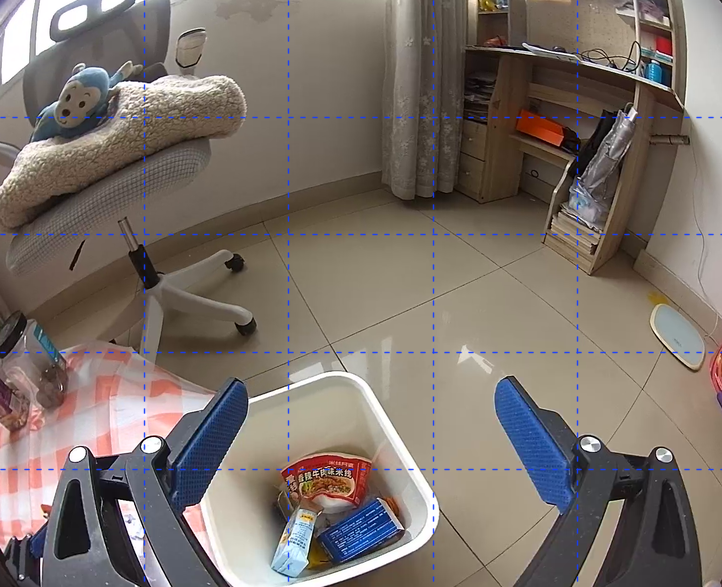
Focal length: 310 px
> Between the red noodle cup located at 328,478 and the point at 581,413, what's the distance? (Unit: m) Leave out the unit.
0.554
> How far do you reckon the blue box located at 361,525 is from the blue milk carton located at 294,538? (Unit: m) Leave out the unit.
0.111
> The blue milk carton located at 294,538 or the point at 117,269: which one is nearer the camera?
blue milk carton located at 294,538
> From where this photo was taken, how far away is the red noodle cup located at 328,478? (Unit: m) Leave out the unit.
0.398
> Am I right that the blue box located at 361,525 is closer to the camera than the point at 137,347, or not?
yes
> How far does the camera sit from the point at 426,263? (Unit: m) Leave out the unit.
0.951
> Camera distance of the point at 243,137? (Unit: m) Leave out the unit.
1.021
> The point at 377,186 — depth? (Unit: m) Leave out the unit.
1.403
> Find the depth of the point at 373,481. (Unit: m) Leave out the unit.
0.437
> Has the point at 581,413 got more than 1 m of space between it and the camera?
no
